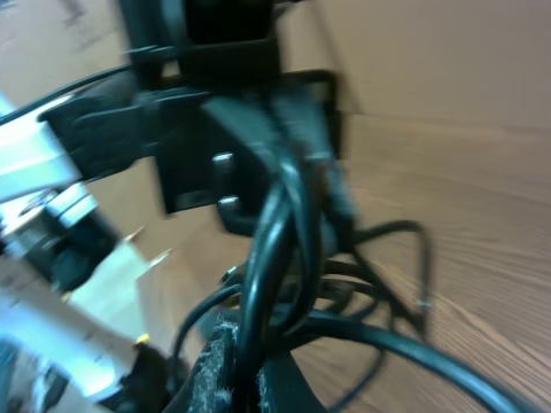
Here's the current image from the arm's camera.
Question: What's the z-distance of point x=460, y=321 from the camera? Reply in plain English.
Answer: The distance from the camera to point x=460, y=321 is 47.2 centimeters.

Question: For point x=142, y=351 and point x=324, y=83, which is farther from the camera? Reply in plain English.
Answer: Measured from the camera, the farther of point x=142, y=351 and point x=324, y=83 is point x=142, y=351.

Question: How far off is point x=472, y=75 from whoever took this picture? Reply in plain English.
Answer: In this image, the depth of point x=472, y=75 is roughly 72.4 centimeters.

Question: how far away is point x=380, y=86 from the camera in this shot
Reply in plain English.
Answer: Point x=380, y=86 sits 97.4 centimeters from the camera.

